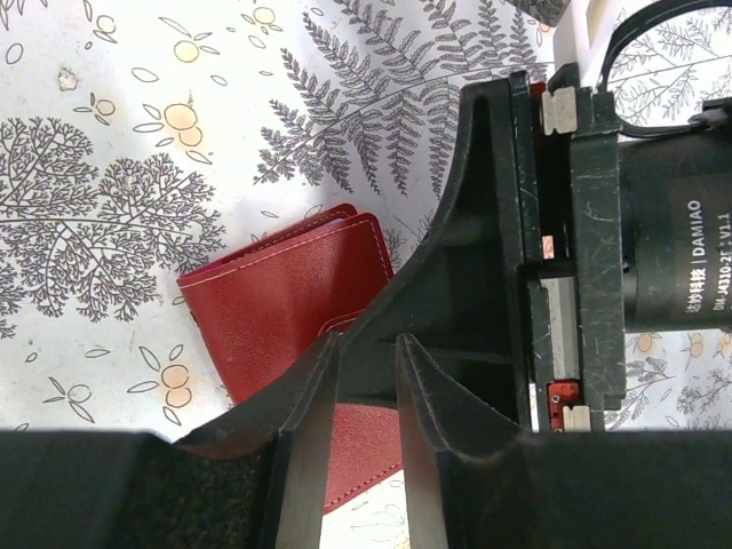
* **camera-to-pixel (643, 303) distance:** 4.9 inches
* **camera-to-wallet near (276, 297) distance:** 7.1 inches
* **camera-to-pixel (459, 150) distance:** 5.2 inches
* **camera-to-pixel (24, 96) distance:** 6.4 inches
* **camera-to-pixel (467, 159) distance:** 5.2 inches
